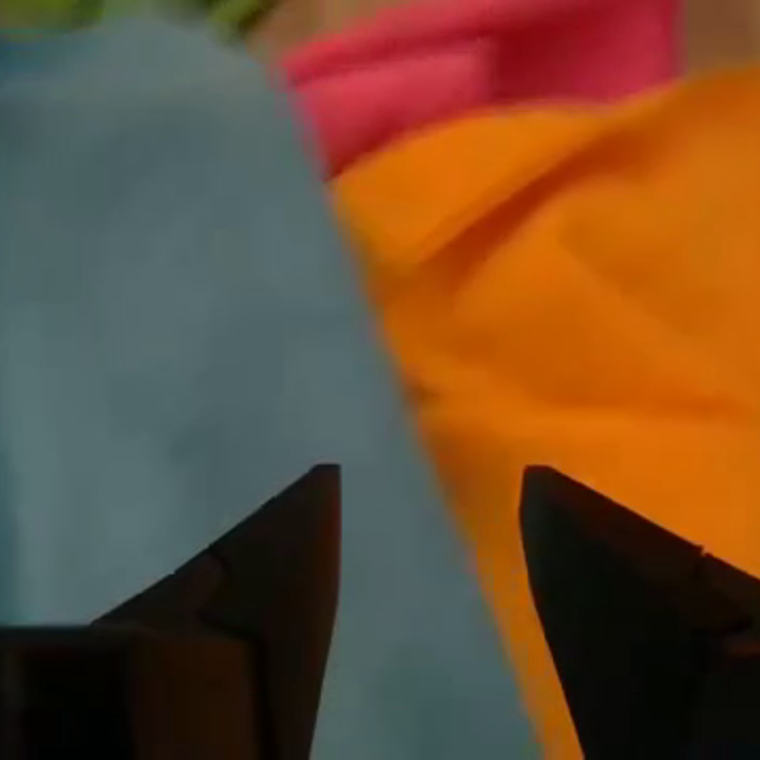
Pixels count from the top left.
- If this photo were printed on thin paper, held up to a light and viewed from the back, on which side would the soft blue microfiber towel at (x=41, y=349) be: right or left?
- right
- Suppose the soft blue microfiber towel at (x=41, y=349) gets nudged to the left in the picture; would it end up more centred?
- no
